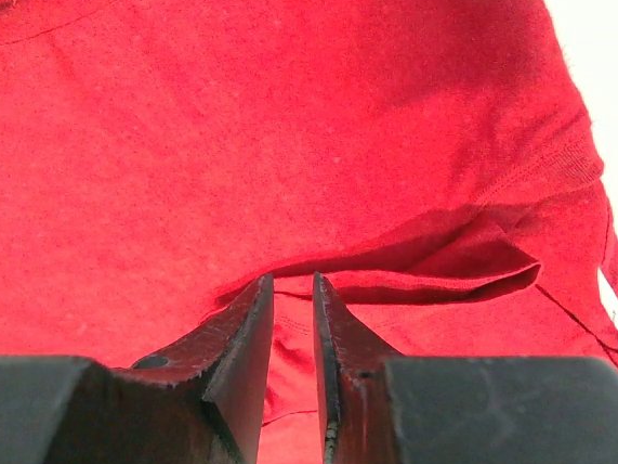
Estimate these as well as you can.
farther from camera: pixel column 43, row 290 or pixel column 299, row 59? pixel column 43, row 290
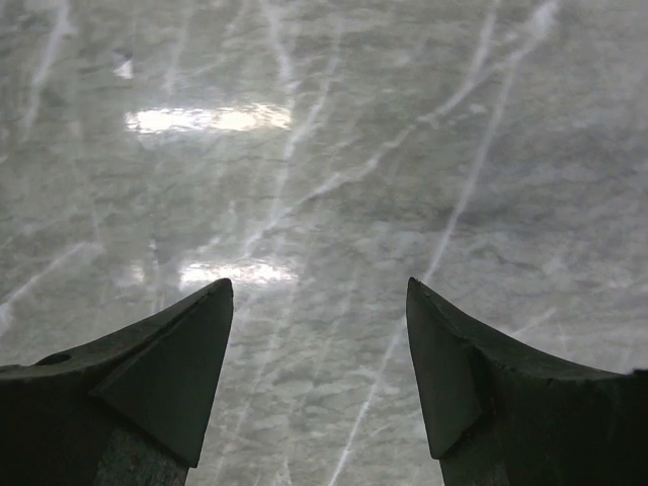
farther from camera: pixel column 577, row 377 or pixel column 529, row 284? pixel column 529, row 284
